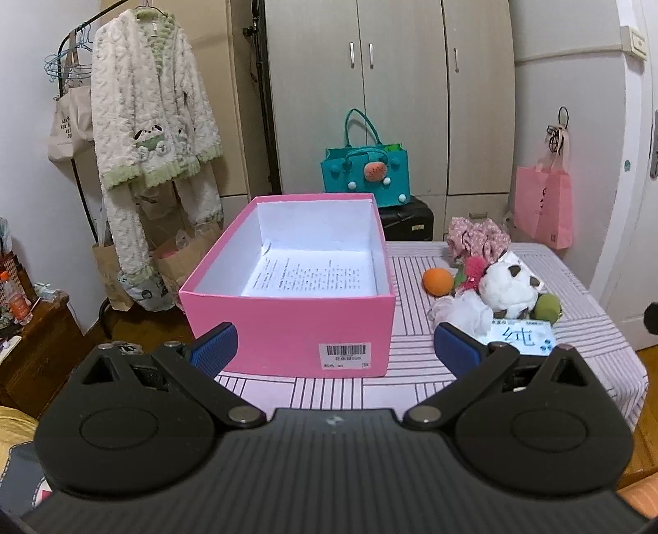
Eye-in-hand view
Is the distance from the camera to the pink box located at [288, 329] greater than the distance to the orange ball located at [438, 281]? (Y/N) N
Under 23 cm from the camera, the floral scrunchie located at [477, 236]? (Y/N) N
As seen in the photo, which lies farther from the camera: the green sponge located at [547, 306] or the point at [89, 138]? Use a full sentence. Given the green sponge located at [547, 306] and the point at [89, 138], the farther one from the lens is the point at [89, 138].
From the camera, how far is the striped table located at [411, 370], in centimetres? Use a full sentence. The camera sees the striped table located at [411, 370] at a depth of 31.0 cm.
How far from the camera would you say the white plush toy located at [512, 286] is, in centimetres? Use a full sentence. From the viewpoint of this photo, the white plush toy located at [512, 286] is 33.3 cm away.
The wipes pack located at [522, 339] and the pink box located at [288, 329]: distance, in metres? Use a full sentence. Measured in 3D, the distance from the wipes pack located at [522, 339] to the pink box located at [288, 329] is 0.269 m.
